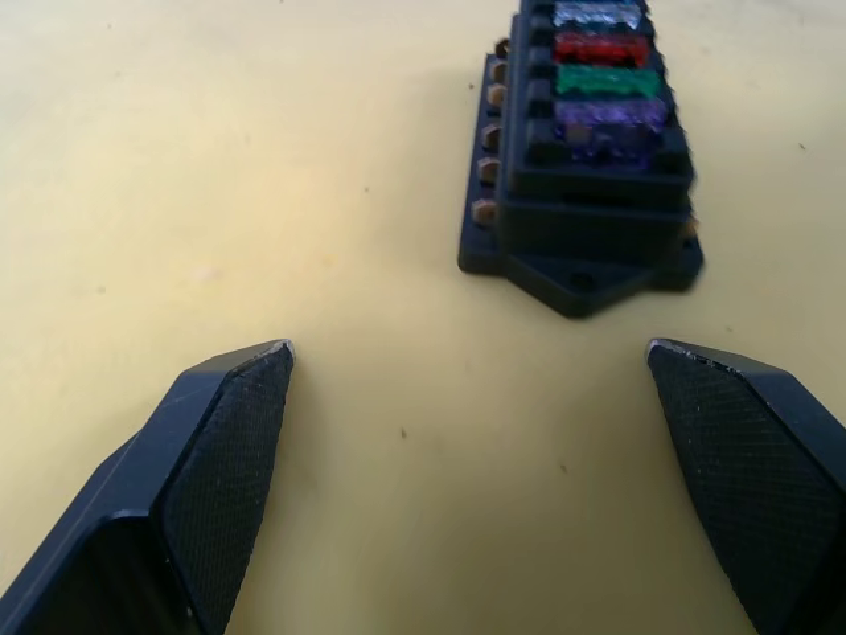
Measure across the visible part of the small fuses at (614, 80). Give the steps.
Real size ~ 2.1 cm
Opposite edges: (557, 79), (660, 82)
Size in the image = sqrt((660 - 557)**2 + (82 - 79)**2) = 103 px
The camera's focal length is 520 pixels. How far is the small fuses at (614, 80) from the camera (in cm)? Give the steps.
Depth = focal length * real size / size in the image = 520 * 2.1 / 103 = 10.6 cm
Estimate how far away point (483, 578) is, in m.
0.082
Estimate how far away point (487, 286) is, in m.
0.112
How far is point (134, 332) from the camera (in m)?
0.109
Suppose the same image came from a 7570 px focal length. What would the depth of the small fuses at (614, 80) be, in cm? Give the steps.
Depth = focal length * real size / size in the image = 7570 * 2.1 / 103 = 154.3 cm
